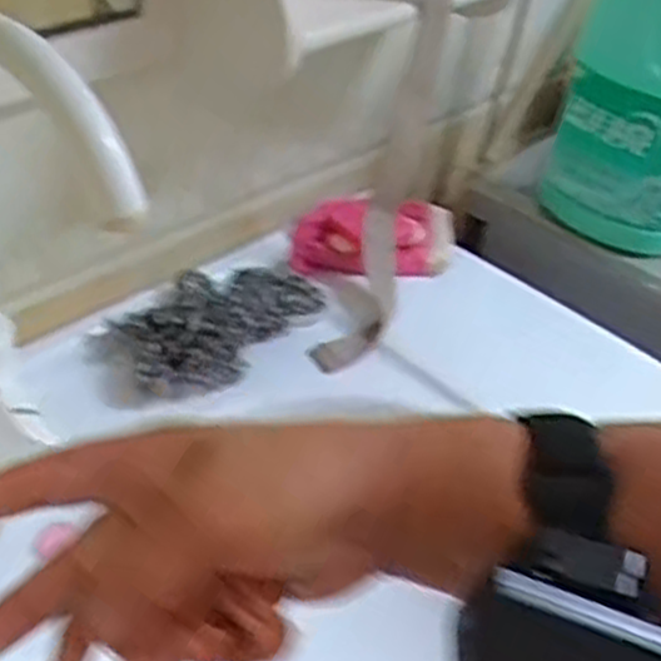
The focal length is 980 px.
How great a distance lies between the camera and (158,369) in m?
0.727

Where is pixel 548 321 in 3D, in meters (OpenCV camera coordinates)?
(0.191, -0.008, 0.853)

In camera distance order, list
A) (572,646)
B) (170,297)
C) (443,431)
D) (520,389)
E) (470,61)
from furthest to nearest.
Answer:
(470,61)
(520,389)
(170,297)
(443,431)
(572,646)

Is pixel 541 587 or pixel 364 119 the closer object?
pixel 541 587

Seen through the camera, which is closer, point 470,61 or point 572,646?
point 572,646

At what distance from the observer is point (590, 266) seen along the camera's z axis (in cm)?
91.4

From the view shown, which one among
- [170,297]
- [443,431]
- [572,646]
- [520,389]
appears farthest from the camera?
[520,389]

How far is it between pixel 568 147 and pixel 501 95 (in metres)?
0.182

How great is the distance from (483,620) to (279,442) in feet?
0.283

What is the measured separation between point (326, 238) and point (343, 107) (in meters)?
0.120

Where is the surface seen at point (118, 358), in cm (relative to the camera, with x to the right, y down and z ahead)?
(-15.6, 2.0, 73.2)

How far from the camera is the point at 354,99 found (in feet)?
2.763

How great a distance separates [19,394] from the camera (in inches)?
24.95

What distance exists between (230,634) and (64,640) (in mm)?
70

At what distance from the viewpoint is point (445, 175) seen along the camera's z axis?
101.2cm

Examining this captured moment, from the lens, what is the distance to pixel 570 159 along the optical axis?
0.900m

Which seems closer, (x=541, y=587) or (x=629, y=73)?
(x=541, y=587)

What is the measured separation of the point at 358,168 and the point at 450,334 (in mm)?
172

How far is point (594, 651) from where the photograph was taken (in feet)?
0.920

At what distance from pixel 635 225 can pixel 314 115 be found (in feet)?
1.029

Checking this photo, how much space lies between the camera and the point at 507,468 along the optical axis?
31.0 cm

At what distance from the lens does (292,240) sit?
0.881 meters

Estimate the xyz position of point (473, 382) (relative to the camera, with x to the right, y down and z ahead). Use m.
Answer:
(0.127, 0.046, 0.869)
